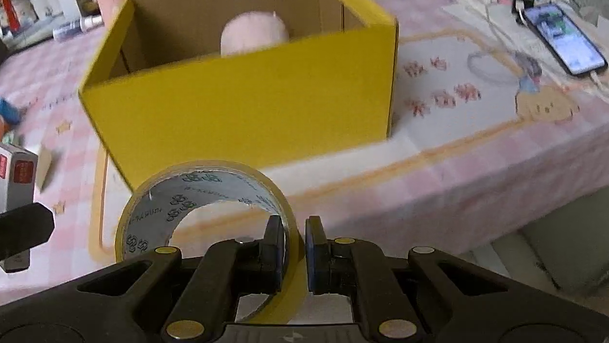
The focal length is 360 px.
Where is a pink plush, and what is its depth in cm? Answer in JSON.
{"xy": [254, 29], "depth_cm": 37.0}
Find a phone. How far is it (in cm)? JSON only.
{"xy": [565, 40], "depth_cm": 40.5}
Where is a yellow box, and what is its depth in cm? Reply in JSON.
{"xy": [162, 99], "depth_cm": 24.9}
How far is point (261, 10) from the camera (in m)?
0.43
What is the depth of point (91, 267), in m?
0.26
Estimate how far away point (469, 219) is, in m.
0.33
